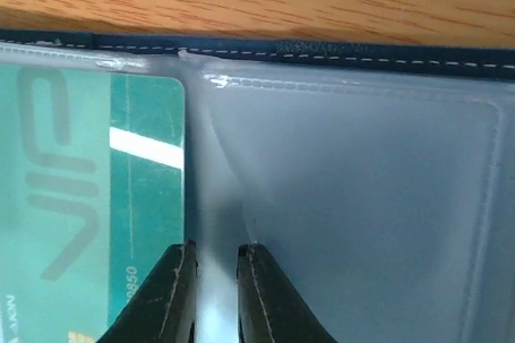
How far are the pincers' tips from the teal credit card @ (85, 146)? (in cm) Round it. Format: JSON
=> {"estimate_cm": 4}
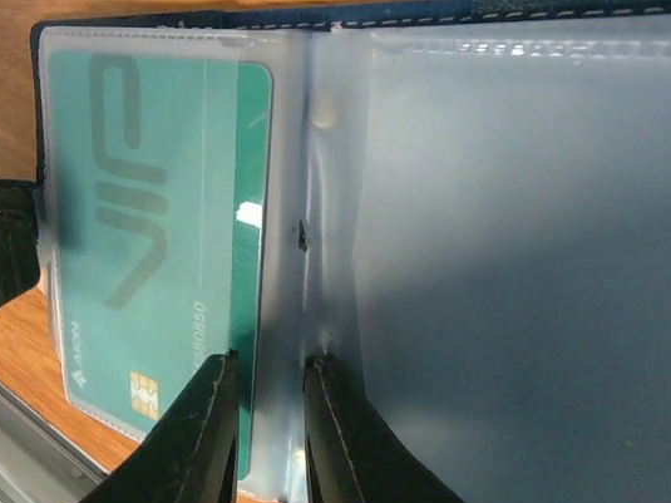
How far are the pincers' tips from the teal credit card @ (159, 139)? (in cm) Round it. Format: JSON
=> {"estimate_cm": 5}
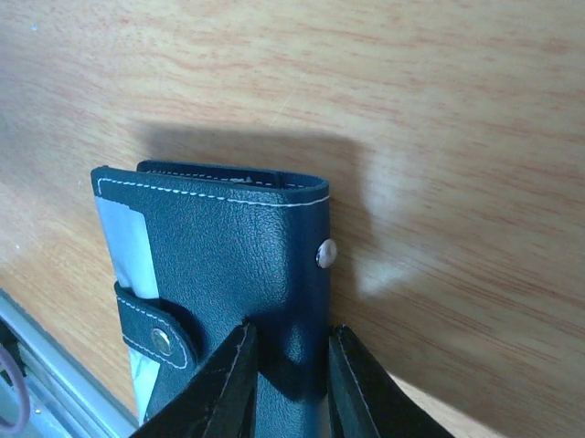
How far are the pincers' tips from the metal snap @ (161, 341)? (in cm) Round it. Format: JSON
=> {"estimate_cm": 4}
